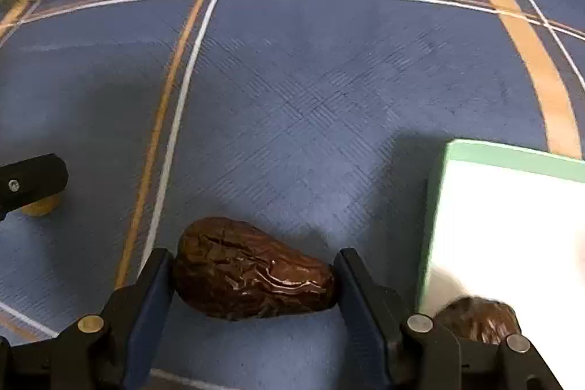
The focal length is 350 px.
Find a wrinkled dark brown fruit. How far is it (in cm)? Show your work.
Location: (231, 269)
Opposite edges: (176, 258), (334, 290)
Apparent size = √((334 − 176)² + (290 − 258)²) = 161 px
True size ≈ 4.9 cm
Distance = focal length × true size ÷ apparent size = 350 × 4.9 ÷ 161 = 10.7 cm
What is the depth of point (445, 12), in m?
0.182
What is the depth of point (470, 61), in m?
0.161
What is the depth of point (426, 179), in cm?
13.9
